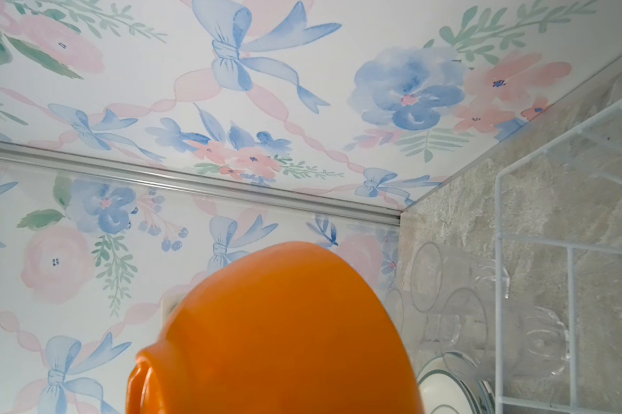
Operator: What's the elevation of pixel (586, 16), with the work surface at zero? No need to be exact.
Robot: around 4cm
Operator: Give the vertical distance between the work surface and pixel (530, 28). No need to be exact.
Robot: around 8cm
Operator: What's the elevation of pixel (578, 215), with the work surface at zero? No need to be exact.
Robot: around 0cm
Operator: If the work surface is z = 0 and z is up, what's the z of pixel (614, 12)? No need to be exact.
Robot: around 3cm
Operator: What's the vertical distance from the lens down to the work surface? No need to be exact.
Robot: around 30cm
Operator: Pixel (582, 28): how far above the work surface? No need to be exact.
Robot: around 4cm
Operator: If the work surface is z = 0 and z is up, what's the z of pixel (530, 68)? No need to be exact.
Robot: around 4cm
